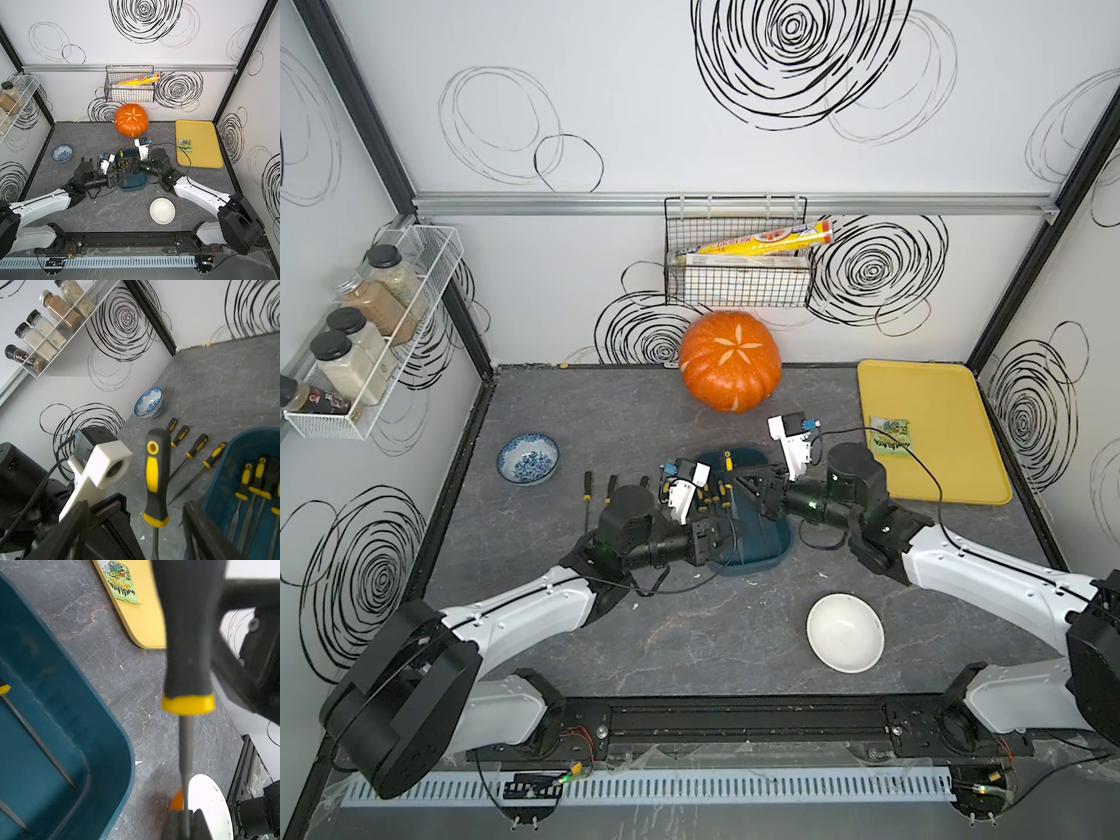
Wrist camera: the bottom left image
**Question:** Measure how far the dark teal box at column 38, row 674 and pixel column 172, row 837 are from each other.
**Answer:** roughly 8.6 inches

**Question:** Quick one: depth of pixel column 79, row 662?
**Answer:** About 12.7 inches from the camera.

**Question:** How far away from the viewer does the dark teal box at column 38, row 674 sit?
**Answer:** The dark teal box at column 38, row 674 sits about 9.8 inches away.

**Question:** Say the depth of pixel column 79, row 696.
**Answer:** It's about 9.3 inches away.

**Question:** What is the depth value of pixel column 37, row 794?
**Answer:** It's about 8.8 inches away.

**Question:** How far is it from pixel column 220, row 830 over to pixel column 4, row 609?
**Answer:** 14.8 inches or so.

